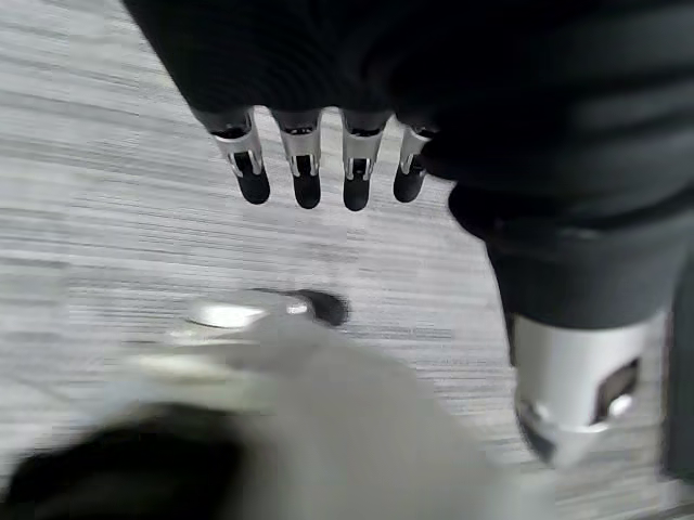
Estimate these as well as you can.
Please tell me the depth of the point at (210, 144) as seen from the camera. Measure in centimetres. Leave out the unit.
56.6
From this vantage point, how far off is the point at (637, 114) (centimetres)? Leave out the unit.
4.3
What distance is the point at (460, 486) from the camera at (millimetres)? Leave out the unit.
214
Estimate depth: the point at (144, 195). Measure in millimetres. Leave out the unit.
533
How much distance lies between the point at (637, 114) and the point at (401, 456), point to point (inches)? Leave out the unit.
8.2
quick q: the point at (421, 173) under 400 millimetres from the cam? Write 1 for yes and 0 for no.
1
